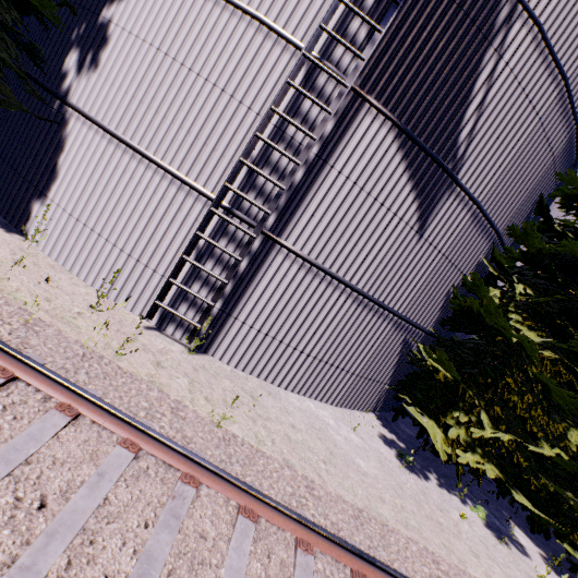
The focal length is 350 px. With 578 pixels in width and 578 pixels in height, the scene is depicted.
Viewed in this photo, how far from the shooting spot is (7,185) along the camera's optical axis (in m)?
7.64

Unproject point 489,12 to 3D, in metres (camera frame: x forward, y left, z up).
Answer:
(6.31, -3.71, 5.11)

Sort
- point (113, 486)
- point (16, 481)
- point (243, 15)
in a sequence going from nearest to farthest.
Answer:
point (16, 481) → point (113, 486) → point (243, 15)

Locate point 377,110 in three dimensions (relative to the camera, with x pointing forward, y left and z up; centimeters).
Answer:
(647, -168, 334)

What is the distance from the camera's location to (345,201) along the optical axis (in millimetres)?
6853

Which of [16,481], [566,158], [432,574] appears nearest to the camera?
[16,481]

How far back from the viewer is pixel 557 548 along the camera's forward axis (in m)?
8.82

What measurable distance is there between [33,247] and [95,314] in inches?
92.4

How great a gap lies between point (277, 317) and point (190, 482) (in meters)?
3.87

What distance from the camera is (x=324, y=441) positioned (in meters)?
6.90

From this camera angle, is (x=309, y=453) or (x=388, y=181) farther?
(x=388, y=181)

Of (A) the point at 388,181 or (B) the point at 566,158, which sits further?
(B) the point at 566,158

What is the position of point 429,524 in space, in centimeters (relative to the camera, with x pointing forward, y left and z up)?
(637, -260, -434)

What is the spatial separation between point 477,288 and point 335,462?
548 cm

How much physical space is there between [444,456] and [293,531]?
501cm

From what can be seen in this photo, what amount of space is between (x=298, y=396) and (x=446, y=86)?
7.10m

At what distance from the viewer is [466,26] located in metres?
6.29

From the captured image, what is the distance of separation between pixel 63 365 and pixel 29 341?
0.55 m

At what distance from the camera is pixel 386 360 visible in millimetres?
8942

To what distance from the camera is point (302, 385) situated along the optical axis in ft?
26.5

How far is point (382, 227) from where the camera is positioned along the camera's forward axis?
7210 millimetres

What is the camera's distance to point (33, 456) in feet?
10.9
